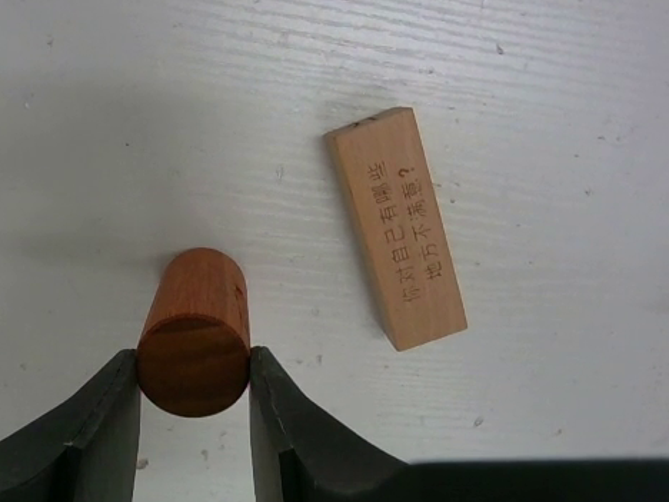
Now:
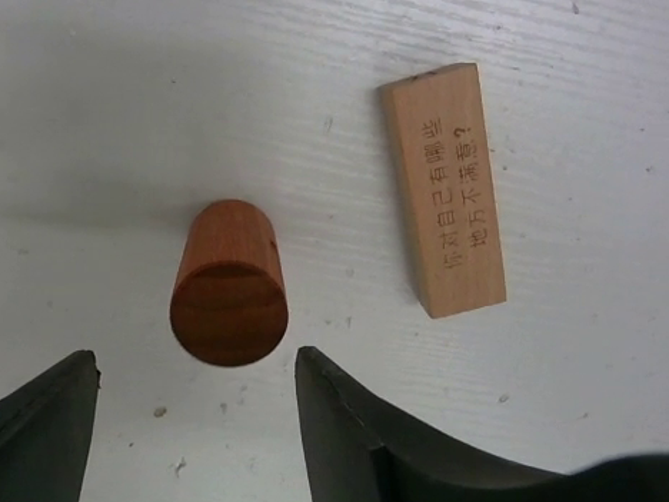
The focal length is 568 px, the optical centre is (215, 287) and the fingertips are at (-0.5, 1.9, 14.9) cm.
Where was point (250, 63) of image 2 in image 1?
[201, 120]
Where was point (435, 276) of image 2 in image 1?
[396, 310]
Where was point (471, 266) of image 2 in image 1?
[429, 298]
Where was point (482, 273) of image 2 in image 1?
[441, 304]
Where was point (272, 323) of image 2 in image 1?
[234, 372]
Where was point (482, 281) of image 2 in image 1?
[441, 311]
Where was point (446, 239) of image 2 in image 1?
[402, 274]
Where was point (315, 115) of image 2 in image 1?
[266, 164]
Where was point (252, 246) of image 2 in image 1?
[212, 296]
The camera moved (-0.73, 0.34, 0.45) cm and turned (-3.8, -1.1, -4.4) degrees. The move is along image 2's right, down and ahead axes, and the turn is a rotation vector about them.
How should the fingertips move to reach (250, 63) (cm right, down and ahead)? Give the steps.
In image 1: (201, 120)
Lens distortion: small
With the camera's turn undone = (201, 120) rotated by (3.8, 1.1, 4.4) degrees = (226, 78)
Disparity in x = 226 - 250 = -24 px
Pixels from centre = 226 - 215 = 11 px
Depth = (focal length * move right - pixels from centre * move ahead) / disparity = (568 * (-0.73) - 11 * 0.45) / (-24) = (-414.64 - 4.95) / (-24) = -419.59 / (-24) = 17.5 cm
Right of the camera = (x - centre x) * depth / focal length = (250 - 215) * 17.5 / 568 = 1.1 cm
Down from the camera = (y - centre y) * depth / focal length = (63 - 287) * 17.5 / 568 = -6.9 cm
Offset = (right, down, depth) - fingertips = (1.1, -6.9, 17.5) - (-0.5, 1.9, 14.9) = (1.6, -8.8, 2.6) cm
Between the fingers? no
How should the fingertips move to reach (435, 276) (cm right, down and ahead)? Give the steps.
In image 1: (396, 310)
Lens distortion: small
With the camera's turn undone = (396, 310) rotated by (3.8, 1.1, 4.4) degrees = (407, 287)
Disparity in x = 407 - 435 = -28 px
Pixels from centre = 407 - 215 = 192 px
Depth = (focal length * move right - pixels from centre * move ahead) / disparity = (568 * (-0.73) - 192 * 0.45) / (-28) = (-414.64 - 86.4) / (-28) = -501.04 / (-28) = 17.9 cm
Right of the camera = (x - centre x) * depth / focal length = (435 - 215) * 17.9 / 568 = 6.9 cm
Down from the camera = (y - centre y) * depth / focal length = (276 - 287) * 17.9 / 568 = -0.3 cm
Offset = (right, down, depth) - fingertips = (6.9, -0.3, 17.9) - (-0.5, 1.9, 14.9) = (7.4, -2.2, 3.0) cm
Between the fingers? no
